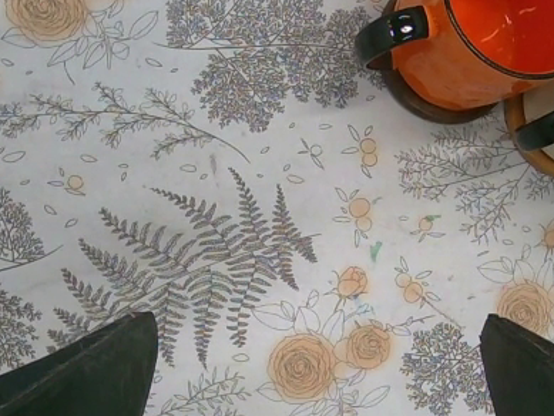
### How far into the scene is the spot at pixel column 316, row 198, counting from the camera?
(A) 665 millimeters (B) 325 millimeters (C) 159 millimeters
(B) 325 millimeters

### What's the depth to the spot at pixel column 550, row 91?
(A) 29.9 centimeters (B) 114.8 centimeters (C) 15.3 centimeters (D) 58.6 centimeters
(A) 29.9 centimeters

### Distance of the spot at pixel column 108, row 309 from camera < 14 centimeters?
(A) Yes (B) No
(B) No

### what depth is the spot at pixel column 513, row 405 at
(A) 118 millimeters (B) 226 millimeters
(A) 118 millimeters

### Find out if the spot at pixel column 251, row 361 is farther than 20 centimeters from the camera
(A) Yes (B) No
(A) Yes

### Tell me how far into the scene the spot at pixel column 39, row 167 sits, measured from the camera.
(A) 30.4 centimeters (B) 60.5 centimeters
(A) 30.4 centimeters

